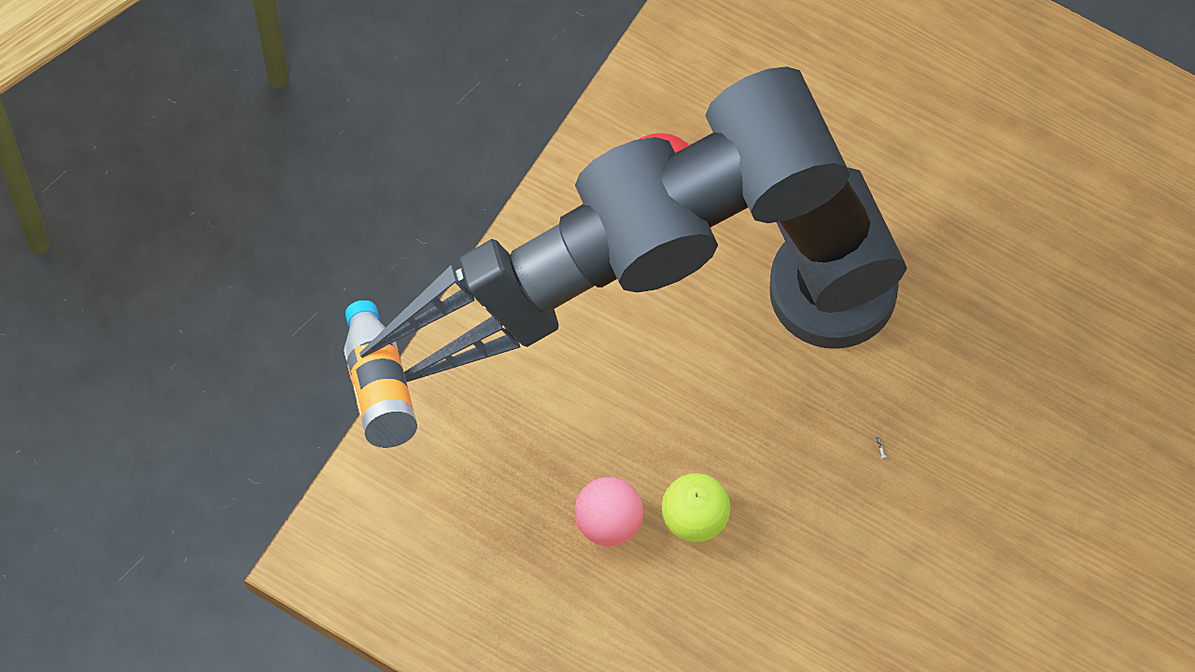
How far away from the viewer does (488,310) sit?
3449 millimetres

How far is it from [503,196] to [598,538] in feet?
4.165

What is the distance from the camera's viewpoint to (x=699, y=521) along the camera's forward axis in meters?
3.625

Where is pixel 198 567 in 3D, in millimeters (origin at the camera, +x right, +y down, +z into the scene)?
(-490, 283, 4639)

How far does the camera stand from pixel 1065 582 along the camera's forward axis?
3.653 meters

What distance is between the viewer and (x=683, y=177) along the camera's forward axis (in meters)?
3.394

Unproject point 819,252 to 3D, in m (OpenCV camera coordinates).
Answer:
(0.210, -0.079, 3.587)

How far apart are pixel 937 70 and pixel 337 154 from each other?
1201mm

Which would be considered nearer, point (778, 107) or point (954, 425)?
point (778, 107)

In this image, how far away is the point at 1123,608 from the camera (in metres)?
3.642

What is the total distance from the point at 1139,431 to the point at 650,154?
628 mm

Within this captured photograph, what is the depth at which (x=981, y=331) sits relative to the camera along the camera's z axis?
3.760m

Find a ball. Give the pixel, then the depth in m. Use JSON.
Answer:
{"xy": [609, 511], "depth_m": 3.618}

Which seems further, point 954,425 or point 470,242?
point 470,242

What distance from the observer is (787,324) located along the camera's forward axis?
374.6 centimetres

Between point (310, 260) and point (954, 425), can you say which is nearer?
point (954, 425)

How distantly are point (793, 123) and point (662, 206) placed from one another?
0.138 meters

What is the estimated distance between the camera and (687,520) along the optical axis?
3.625 m
